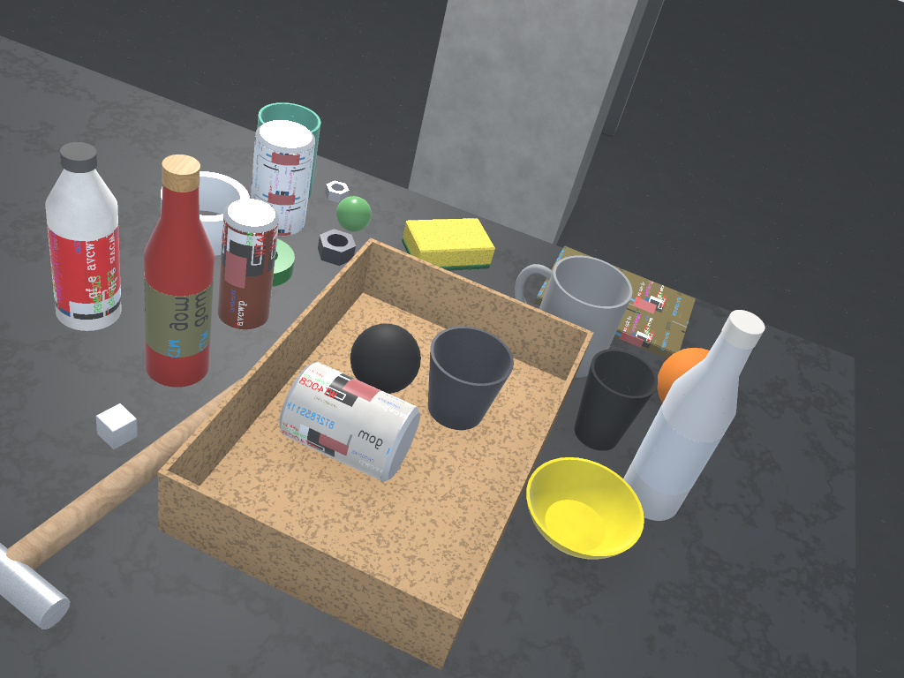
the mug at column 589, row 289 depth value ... 103.9 centimetres
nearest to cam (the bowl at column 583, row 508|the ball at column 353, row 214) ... the bowl
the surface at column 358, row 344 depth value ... 85.5 centimetres
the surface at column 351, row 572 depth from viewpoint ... 69.7 centimetres
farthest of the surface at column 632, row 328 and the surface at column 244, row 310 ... the surface at column 632, row 328
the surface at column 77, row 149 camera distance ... 81.6 centimetres
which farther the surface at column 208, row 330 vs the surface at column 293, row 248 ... the surface at column 293, row 248
